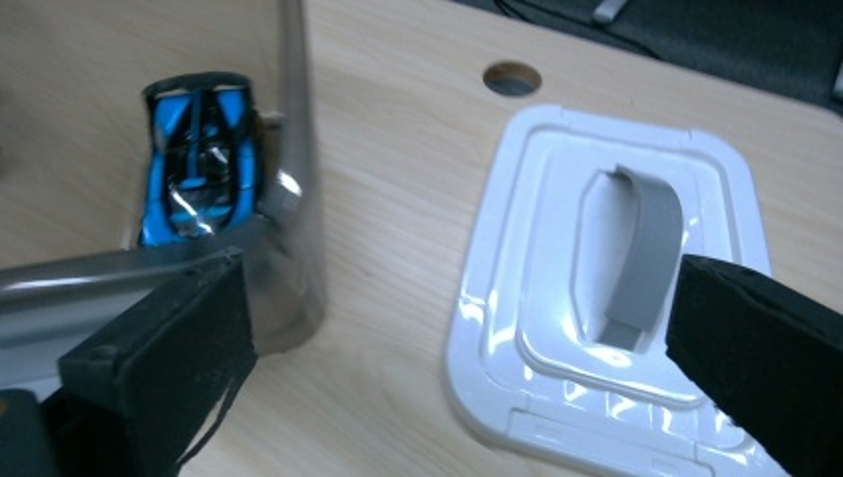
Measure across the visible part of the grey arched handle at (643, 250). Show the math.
Real span ≈ 9.4 cm
Opposite edges: (636, 343), (650, 177)
Span in pixels = √((650 - 636)² + (343 - 177)²) = 167 px
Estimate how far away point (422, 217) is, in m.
0.287
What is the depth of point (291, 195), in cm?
13.2
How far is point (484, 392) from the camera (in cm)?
22.5
